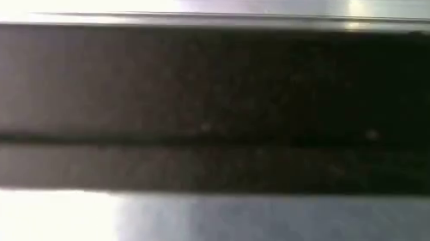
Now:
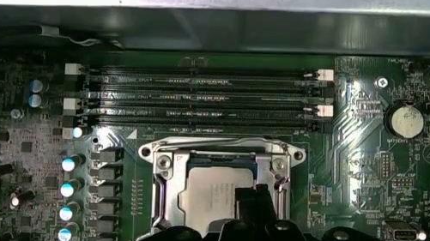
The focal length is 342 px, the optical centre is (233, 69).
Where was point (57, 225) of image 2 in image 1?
out of view
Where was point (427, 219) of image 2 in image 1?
out of view
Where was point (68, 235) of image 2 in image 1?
out of view
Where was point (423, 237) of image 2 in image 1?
out of view
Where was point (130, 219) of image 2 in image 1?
out of view
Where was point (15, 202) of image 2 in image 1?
out of view
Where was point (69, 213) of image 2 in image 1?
out of view
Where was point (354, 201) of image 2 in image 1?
out of view
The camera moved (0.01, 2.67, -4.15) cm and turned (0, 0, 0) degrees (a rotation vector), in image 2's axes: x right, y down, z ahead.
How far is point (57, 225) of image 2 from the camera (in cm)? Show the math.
In image 1: out of view, so can't triangulate
Estimated depth ≈ 20.7 cm
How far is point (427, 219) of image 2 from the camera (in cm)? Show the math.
In image 1: out of view, so can't triangulate
Estimated depth ≈ 20.9 cm
